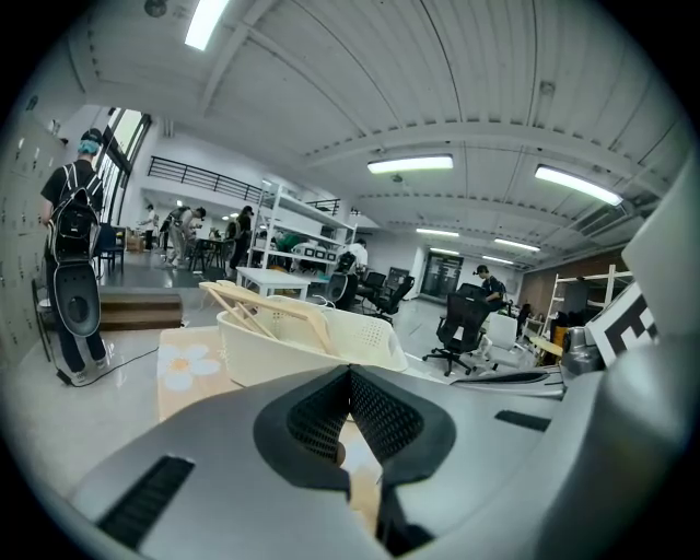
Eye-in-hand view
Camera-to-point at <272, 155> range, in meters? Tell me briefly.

2.29 m.

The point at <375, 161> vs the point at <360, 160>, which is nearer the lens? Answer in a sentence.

That would be the point at <375, 161>.

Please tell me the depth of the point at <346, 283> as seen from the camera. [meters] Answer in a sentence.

I'd estimate 2.58 m.

